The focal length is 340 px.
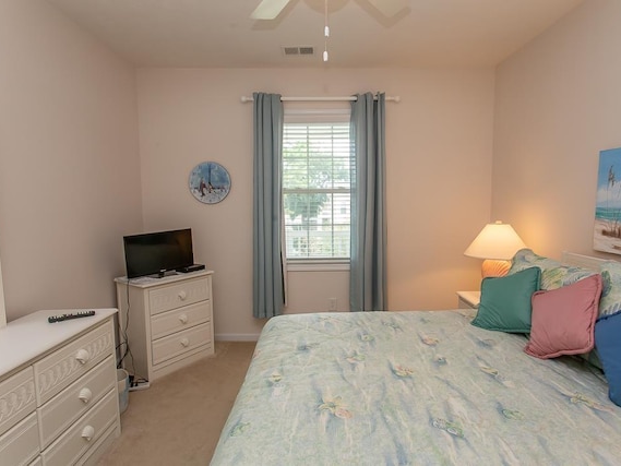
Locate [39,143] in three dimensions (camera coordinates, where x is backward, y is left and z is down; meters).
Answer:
(-2.19, 1.67, -0.55)

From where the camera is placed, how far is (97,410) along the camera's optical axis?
6.39 ft

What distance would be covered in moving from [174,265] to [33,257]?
1.06 metres

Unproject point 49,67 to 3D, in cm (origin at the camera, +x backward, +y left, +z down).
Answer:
(-228, 168, -107)

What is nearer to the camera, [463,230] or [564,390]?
[564,390]

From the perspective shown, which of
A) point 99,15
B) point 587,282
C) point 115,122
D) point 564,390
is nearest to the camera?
point 564,390

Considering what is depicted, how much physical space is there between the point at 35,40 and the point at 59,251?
1312 mm

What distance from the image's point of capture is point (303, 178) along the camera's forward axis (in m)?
3.49

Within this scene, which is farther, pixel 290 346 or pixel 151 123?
pixel 151 123

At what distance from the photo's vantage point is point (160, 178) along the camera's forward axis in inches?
136

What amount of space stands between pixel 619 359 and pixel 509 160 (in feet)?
7.43

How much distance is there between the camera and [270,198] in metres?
3.33

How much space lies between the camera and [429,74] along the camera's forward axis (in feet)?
10.9

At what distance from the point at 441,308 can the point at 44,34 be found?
3904mm

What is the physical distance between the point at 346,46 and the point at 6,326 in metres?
2.97

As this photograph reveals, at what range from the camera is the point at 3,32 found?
194cm

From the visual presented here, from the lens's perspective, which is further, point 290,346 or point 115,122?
point 115,122

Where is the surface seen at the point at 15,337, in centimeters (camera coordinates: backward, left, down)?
(-167, 139, 49)

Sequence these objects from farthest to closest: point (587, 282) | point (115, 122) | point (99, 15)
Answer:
point (115, 122), point (99, 15), point (587, 282)

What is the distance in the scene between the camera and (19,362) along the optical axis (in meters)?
1.42

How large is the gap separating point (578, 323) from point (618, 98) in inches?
55.6

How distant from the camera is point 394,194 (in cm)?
342

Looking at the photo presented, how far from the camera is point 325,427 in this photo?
44.4 inches
